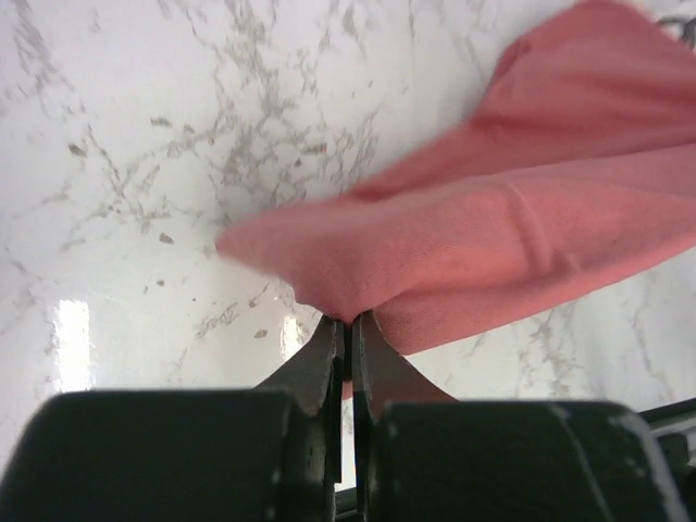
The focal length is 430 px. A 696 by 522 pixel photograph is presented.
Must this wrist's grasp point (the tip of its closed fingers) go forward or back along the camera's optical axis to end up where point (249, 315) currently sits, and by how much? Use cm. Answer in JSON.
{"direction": "forward", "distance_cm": 19.5}

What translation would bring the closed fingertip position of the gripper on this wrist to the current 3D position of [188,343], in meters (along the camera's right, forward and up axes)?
(-0.124, 0.173, -0.043)

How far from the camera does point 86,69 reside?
311mm

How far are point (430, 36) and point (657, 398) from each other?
53.4 centimetres

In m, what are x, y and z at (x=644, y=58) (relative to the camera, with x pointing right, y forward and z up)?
(0.307, 0.445, 0.216)

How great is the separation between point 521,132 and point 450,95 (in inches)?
3.33

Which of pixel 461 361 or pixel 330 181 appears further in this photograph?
pixel 461 361

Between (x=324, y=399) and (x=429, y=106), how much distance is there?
41.9 cm

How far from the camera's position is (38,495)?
2.9cm

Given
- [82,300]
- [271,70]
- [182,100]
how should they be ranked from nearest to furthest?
[82,300] < [182,100] < [271,70]

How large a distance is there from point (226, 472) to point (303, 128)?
0.375m

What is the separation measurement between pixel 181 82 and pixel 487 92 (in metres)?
0.306

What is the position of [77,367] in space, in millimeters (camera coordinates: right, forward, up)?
(-191, 292, -72)

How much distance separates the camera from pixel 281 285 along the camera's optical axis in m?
0.358

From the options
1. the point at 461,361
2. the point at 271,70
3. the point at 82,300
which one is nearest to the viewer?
the point at 82,300

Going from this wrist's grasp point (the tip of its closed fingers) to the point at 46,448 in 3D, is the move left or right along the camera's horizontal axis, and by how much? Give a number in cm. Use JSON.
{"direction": "left", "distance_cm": 2.1}

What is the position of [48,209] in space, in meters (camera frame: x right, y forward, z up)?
(-0.213, 0.293, 0.037)

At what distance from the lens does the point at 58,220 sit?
29.5 centimetres

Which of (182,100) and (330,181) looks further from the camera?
(330,181)

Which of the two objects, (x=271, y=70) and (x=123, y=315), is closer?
(x=123, y=315)

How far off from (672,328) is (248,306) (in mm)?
575

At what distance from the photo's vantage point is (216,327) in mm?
332

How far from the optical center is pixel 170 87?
33.5 cm

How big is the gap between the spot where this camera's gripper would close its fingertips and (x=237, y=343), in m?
0.214

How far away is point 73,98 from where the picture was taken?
0.306 m

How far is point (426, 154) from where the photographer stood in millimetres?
416

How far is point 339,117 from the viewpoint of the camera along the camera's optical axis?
0.395 meters
